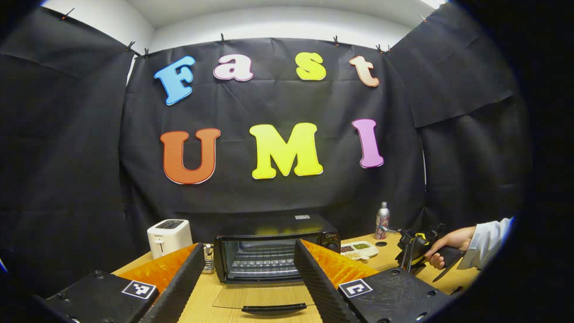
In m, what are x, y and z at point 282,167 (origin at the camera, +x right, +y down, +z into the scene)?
(-0.020, 0.031, 0.889)

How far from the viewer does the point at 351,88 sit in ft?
3.252

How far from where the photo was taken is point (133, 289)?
0.044 metres

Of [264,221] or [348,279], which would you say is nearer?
[348,279]

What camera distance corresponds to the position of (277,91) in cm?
94.0

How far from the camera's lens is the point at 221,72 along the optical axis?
35.27 inches

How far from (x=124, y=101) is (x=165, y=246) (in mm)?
931

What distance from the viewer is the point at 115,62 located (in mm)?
584

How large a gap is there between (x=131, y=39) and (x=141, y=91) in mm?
578

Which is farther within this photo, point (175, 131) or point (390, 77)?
point (390, 77)

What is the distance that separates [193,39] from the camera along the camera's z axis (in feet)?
3.234

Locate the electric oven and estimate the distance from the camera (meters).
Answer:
(276, 224), 0.543 meters

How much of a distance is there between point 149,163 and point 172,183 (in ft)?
0.582

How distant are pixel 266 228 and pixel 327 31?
1526 mm

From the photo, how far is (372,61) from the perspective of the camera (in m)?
1.047

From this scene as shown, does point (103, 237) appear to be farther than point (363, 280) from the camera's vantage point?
Yes

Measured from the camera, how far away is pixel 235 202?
827 mm

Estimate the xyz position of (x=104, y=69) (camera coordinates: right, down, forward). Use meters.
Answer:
(-0.921, -0.583, 0.522)
